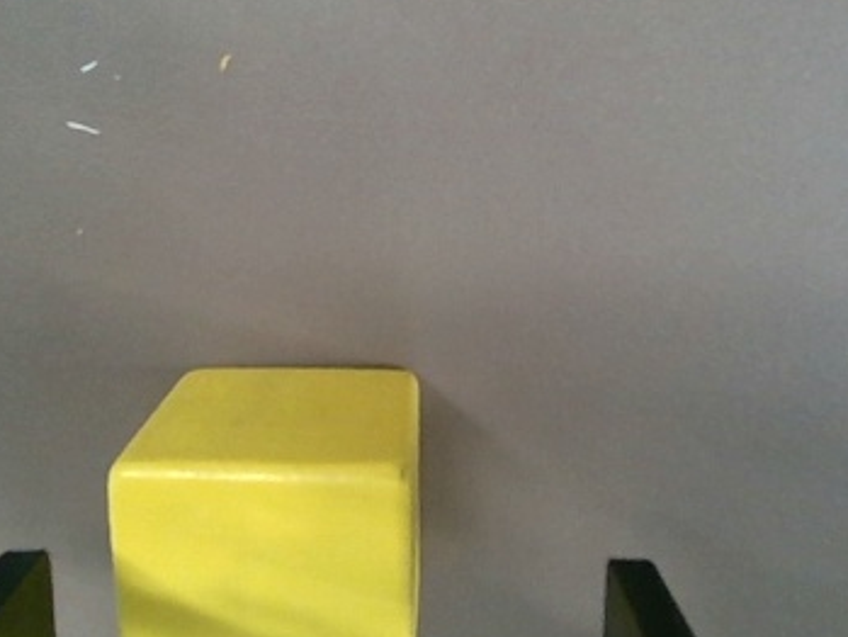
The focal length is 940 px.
jaw tip to the yellow block @ <266, 582> distance ... 1.8 cm
